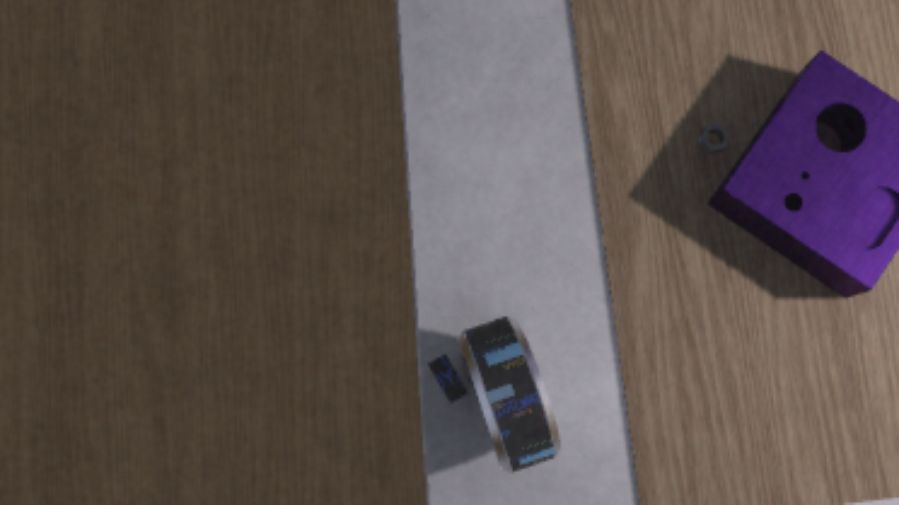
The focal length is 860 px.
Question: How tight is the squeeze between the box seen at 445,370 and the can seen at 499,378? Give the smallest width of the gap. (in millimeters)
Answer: ~4 millimetres.

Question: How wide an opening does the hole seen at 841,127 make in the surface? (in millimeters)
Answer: ~31 millimetres.

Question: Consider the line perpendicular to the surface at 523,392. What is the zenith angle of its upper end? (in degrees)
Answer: ~3 deg.

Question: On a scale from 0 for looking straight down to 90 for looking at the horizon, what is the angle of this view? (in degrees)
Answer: ~11 deg.

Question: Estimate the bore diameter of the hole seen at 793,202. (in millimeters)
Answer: ~11 millimetres.

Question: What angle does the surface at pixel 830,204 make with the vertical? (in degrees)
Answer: ~90 deg.

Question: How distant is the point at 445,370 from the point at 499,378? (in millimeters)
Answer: ~39 millimetres.

